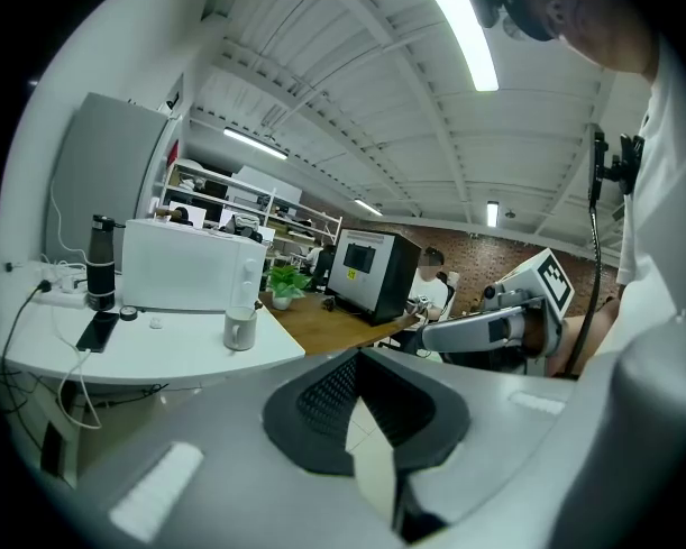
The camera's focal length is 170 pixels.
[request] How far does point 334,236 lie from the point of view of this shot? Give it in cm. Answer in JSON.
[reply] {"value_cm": 438.3}
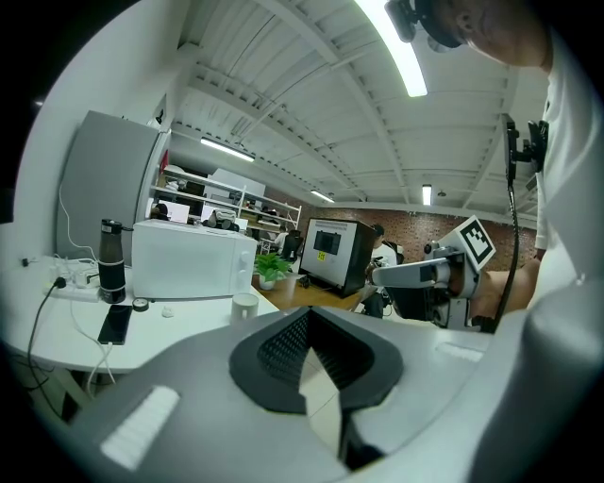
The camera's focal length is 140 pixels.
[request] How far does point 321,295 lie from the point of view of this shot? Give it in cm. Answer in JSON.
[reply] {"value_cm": 83.2}
